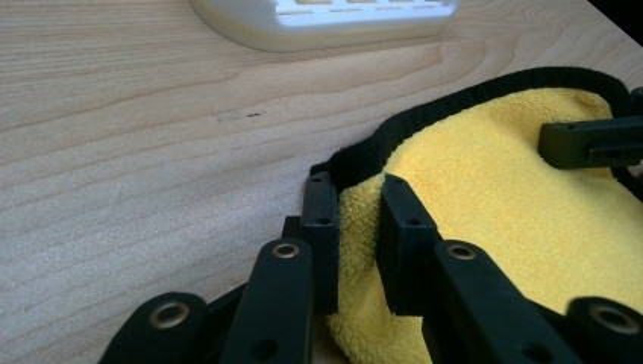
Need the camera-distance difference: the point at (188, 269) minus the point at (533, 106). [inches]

-2.5

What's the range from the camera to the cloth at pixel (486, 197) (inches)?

5.0

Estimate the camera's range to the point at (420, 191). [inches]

4.5

